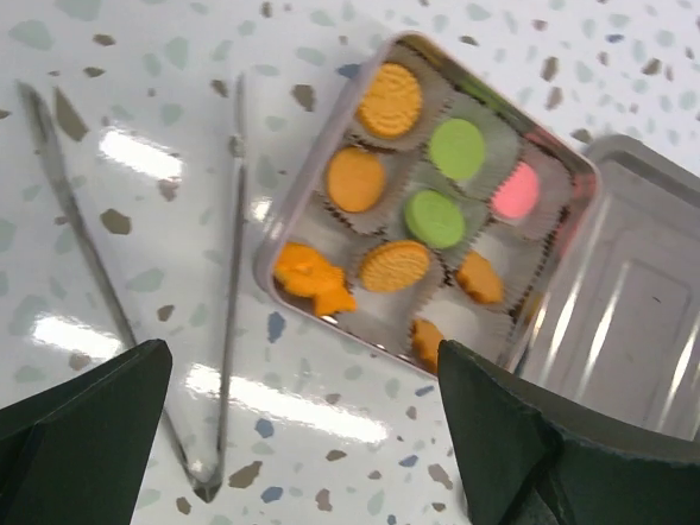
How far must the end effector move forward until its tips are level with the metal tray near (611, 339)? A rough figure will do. around 15 centimetres
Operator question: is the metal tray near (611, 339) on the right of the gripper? yes
